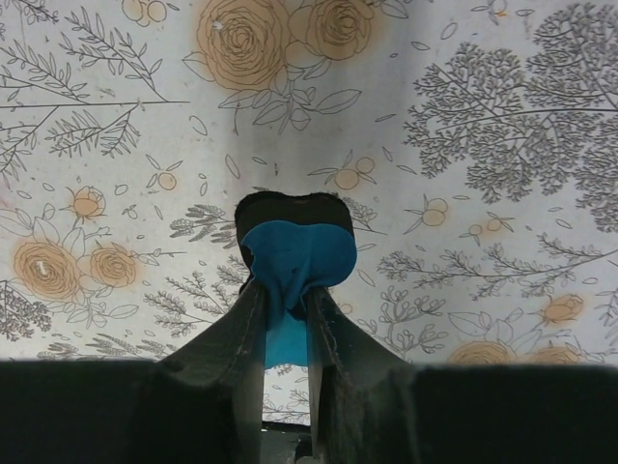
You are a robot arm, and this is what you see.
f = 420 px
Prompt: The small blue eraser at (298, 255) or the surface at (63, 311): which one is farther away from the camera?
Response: surface at (63, 311)

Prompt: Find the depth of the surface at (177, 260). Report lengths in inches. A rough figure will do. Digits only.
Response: 9

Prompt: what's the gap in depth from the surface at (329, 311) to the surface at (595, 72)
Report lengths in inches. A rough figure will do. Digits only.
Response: 3

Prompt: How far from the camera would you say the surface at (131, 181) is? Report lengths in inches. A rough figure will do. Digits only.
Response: 8

